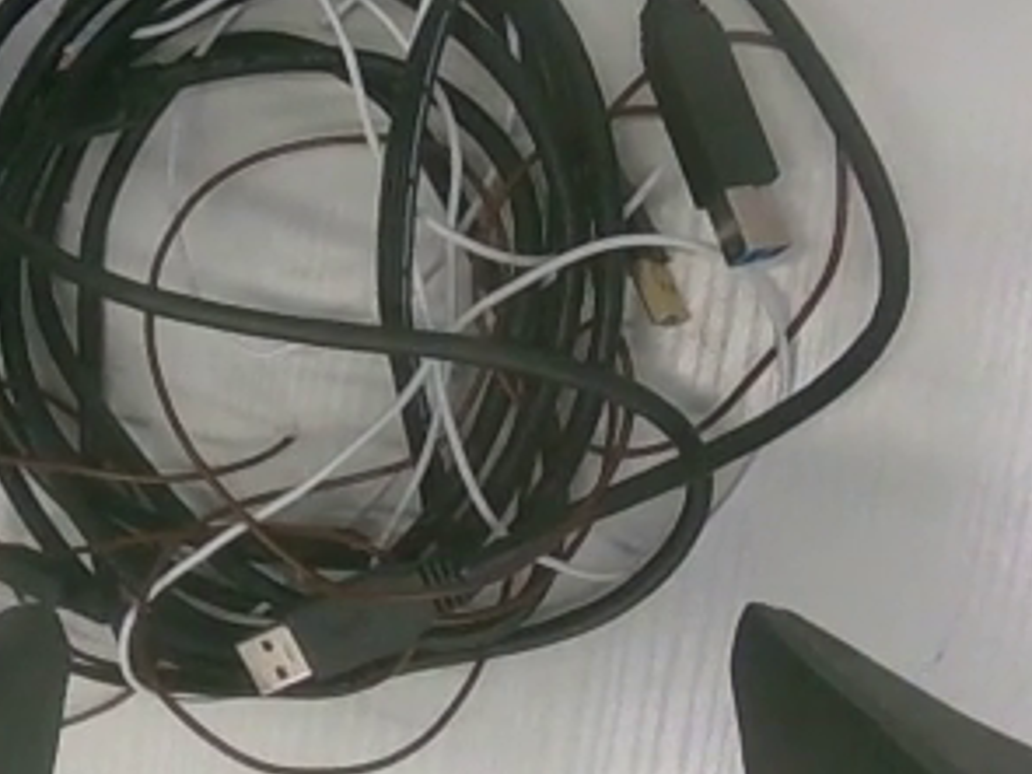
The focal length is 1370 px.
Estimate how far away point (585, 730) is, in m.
0.290
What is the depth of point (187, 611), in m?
0.293
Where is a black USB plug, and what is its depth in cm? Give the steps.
Pixel: (711, 113)
Opposite edges: (674, 140), (756, 110)
Size in pixels = √((756 - 674)² + (140 - 110)²) = 87 px
True size ≈ 1.5 cm
Depth = focal length · true size / size in pixels = 1370 · 1.5 / 87 = 23.6 cm
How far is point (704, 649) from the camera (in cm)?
27.9
